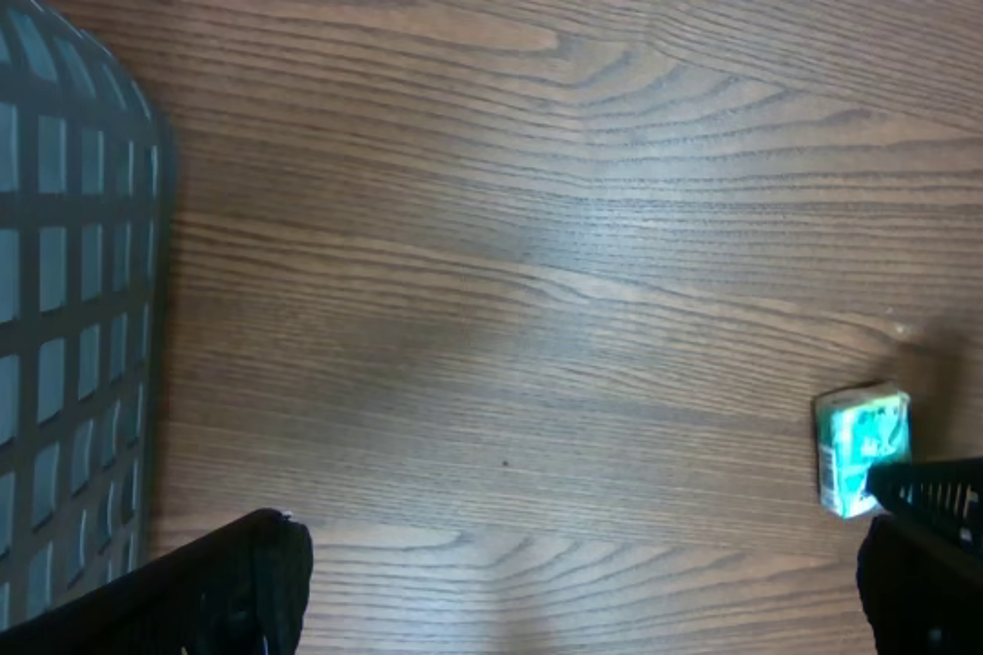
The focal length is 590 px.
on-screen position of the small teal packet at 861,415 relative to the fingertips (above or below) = above
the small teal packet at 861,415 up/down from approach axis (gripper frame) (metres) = down by 0.128
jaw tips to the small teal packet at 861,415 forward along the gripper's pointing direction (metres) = 0.222
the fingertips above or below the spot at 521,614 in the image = above
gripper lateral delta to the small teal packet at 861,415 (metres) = right by 0.168
